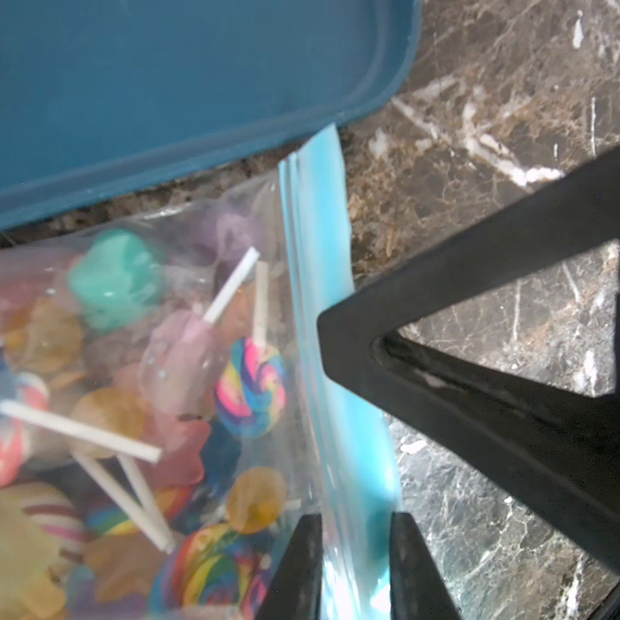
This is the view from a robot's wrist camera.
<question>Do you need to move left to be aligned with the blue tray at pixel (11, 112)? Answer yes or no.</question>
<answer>yes</answer>
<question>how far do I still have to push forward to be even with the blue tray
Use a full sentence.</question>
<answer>The remaining forward travel before the fingers are even with the blue tray is 34mm.</answer>
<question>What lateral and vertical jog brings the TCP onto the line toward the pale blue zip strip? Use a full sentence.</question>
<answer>To face the pale blue zip strip head-on, the hand should translate 4mm right and 12mm up.</answer>
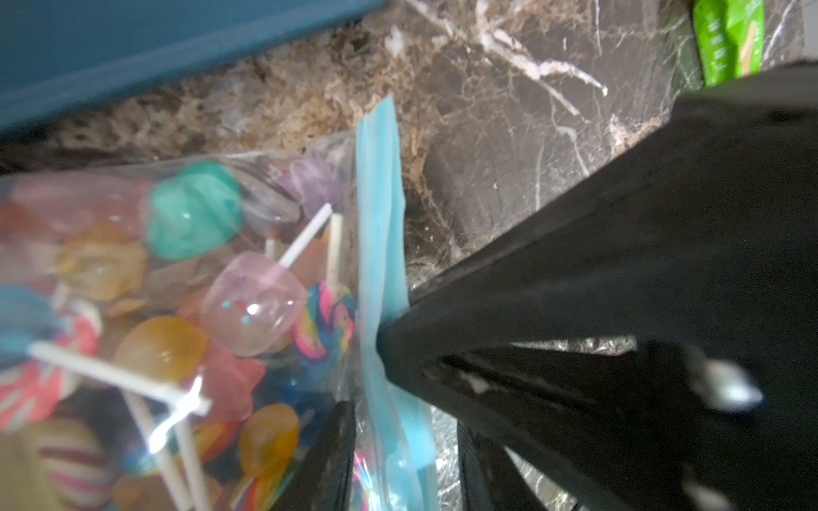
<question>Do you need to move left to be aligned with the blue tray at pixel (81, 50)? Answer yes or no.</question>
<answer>yes</answer>
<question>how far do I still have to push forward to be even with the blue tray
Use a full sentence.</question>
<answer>The remaining forward travel before the fingers are even with the blue tray is 15mm.</answer>
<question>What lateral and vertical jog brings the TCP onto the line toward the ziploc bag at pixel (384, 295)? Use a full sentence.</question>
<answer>To face the ziploc bag at pixel (384, 295) head-on, the hand should translate 5mm left and 45mm up.</answer>
